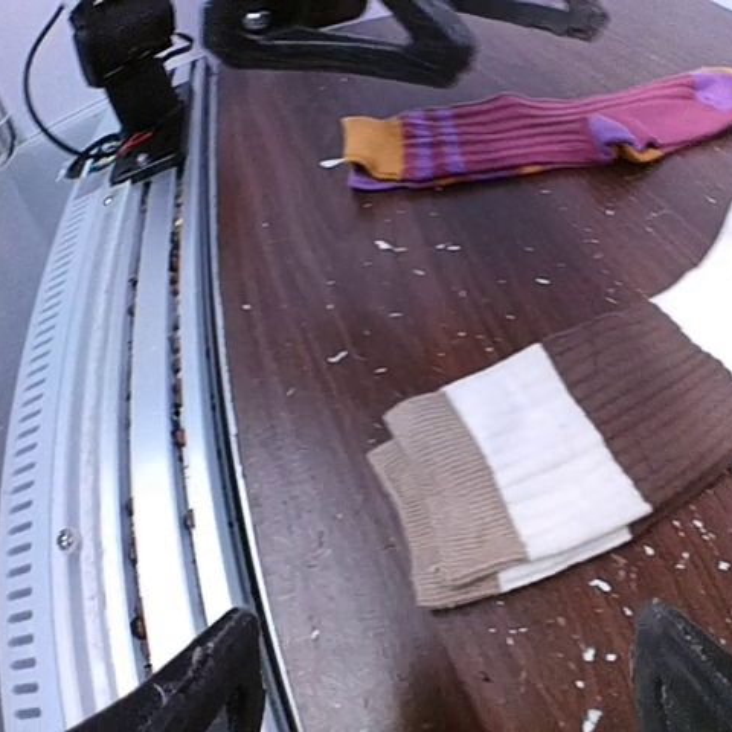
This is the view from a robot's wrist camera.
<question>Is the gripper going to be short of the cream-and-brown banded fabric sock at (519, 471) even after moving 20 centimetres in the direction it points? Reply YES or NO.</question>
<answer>NO</answer>
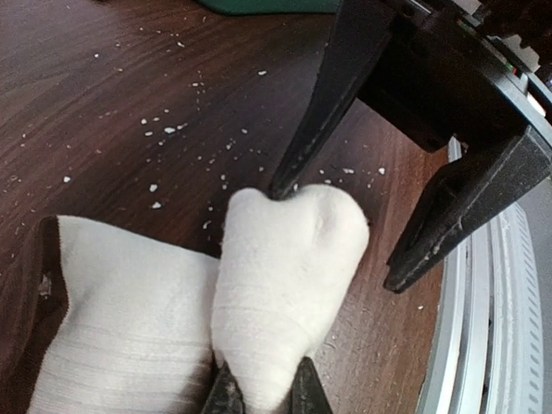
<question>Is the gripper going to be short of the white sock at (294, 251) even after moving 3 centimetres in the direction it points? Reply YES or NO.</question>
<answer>NO</answer>
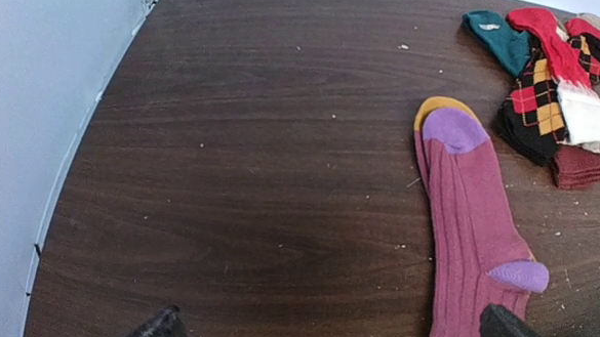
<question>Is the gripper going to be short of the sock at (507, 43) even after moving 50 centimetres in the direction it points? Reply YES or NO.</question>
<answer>NO</answer>
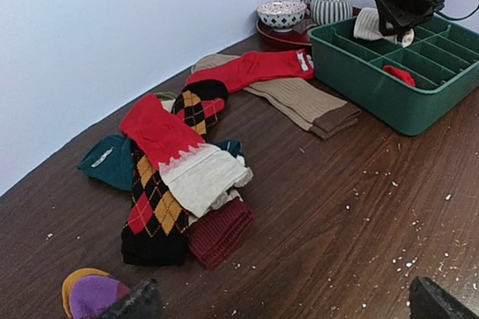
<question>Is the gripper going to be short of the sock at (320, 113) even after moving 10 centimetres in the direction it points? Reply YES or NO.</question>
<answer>YES</answer>
